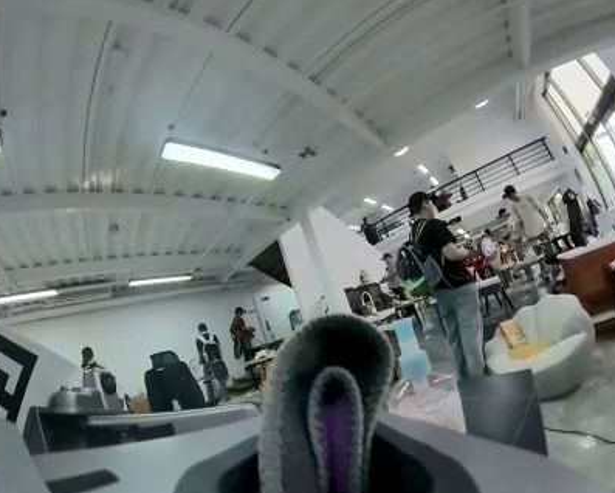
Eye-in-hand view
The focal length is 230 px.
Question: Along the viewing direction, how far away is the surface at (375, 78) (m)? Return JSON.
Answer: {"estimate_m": 2.08}

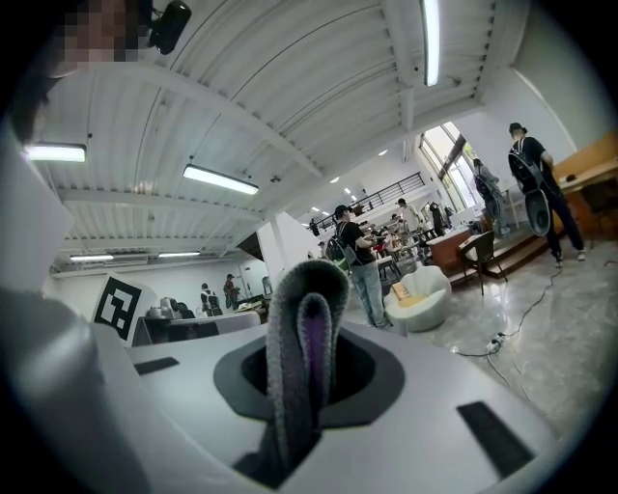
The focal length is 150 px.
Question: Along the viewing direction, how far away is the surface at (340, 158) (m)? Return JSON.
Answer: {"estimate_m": 2.66}

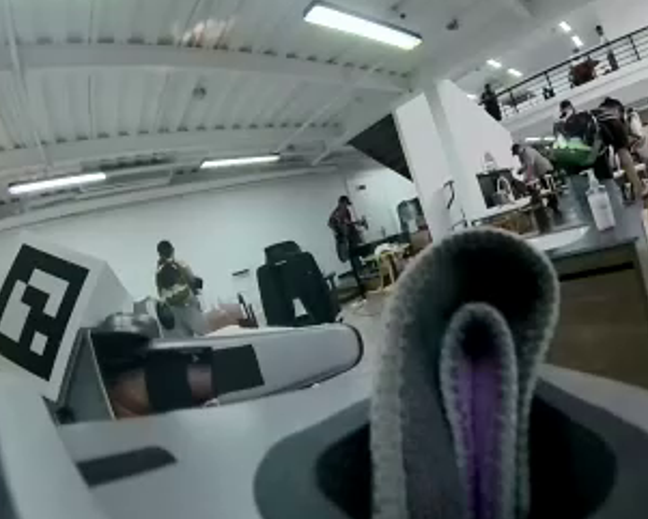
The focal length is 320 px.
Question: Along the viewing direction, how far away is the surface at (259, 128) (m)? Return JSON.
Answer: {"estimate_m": 4.89}

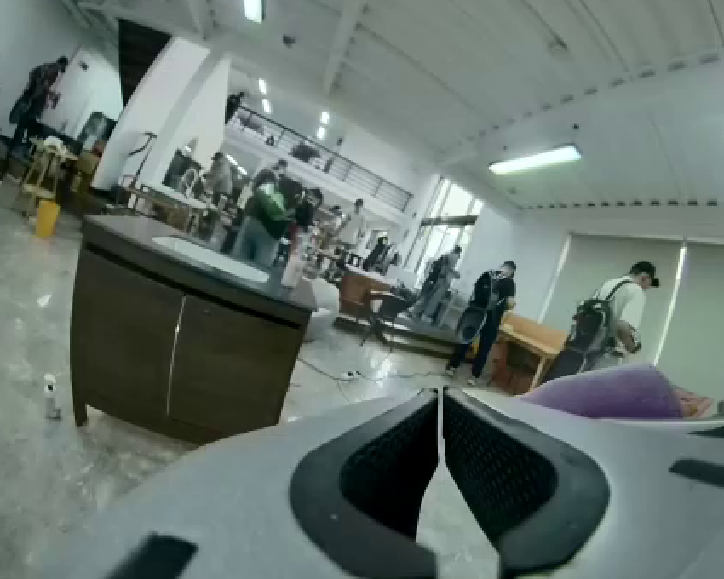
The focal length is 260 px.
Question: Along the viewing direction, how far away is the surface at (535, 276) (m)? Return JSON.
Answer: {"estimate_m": 3.55}

